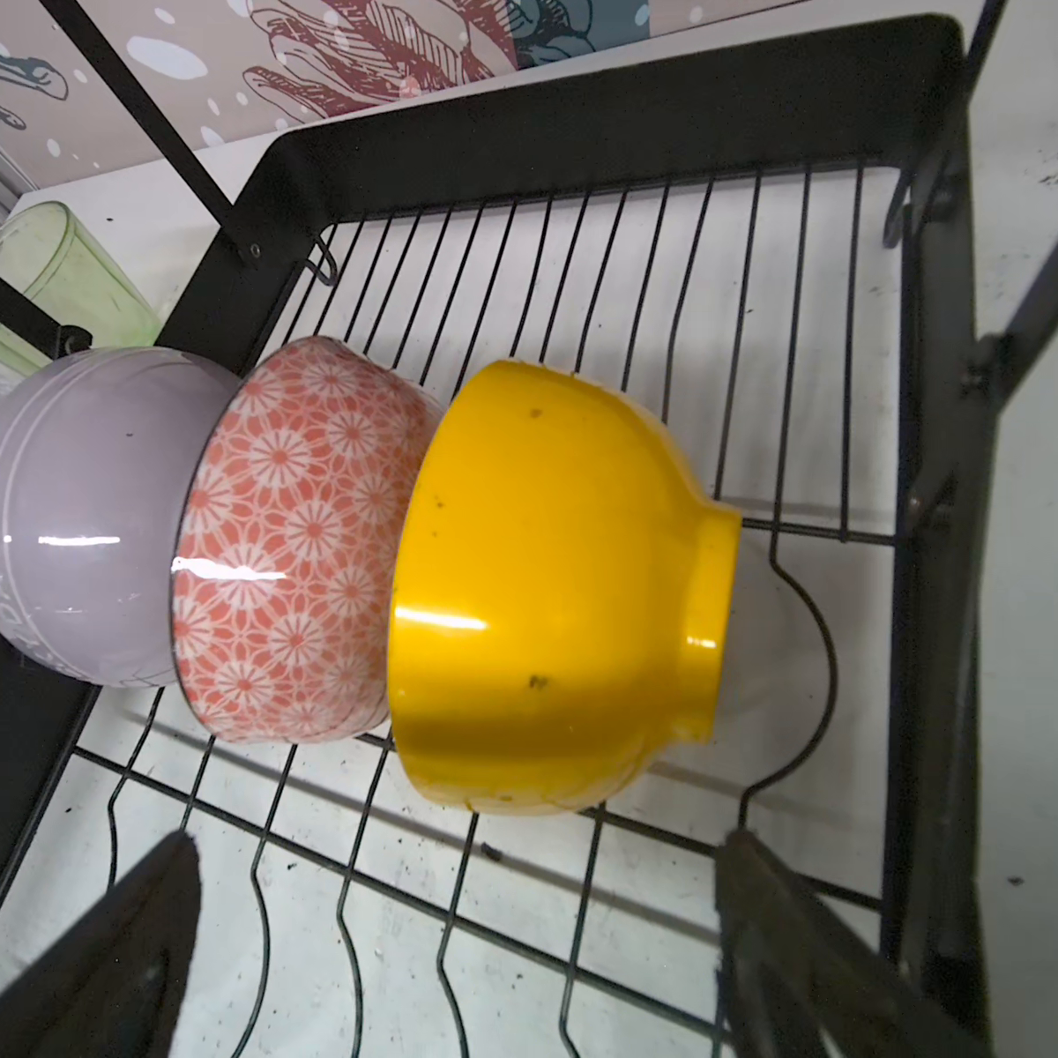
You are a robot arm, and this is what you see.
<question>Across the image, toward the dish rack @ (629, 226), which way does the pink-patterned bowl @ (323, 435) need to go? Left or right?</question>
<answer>right</answer>
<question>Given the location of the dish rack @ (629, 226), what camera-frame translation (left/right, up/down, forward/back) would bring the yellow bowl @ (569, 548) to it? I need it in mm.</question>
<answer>55 right / 129 up / 154 forward</answer>
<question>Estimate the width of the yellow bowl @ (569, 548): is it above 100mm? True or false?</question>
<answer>False</answer>
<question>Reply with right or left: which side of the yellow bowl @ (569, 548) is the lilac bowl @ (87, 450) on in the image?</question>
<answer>left</answer>
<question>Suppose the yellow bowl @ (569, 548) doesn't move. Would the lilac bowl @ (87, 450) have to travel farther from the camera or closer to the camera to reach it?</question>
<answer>closer</answer>
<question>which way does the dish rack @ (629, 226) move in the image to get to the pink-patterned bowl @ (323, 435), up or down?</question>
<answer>down</answer>
